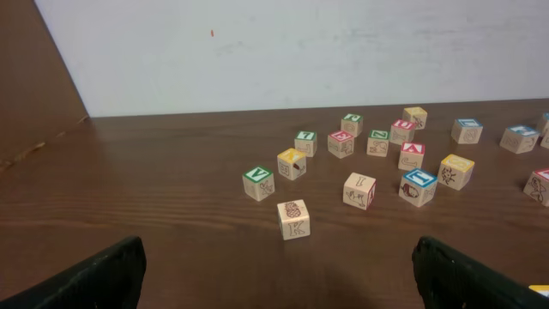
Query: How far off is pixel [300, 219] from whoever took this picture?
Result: 29.3 cm.
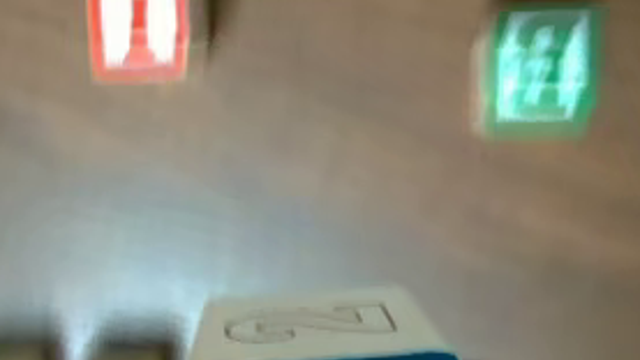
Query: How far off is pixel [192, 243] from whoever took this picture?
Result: 26.5 cm.
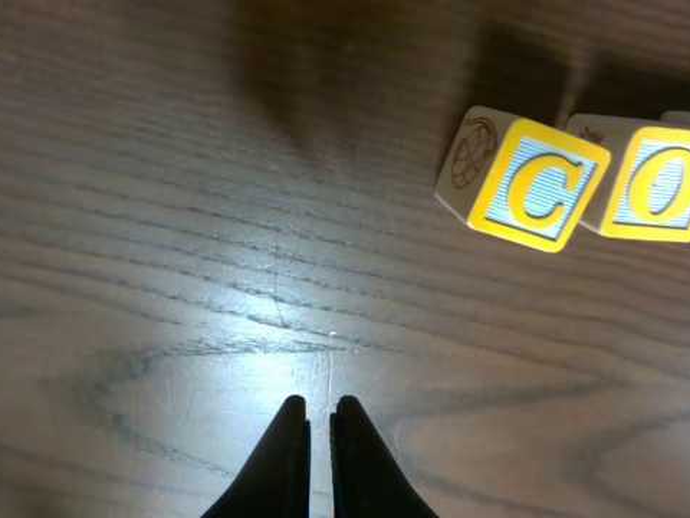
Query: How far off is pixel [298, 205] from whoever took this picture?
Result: 14.8 cm.
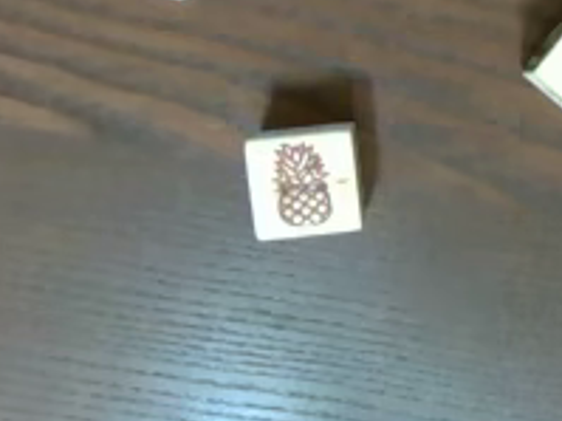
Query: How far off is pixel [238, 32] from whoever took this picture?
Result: 29.4 cm.
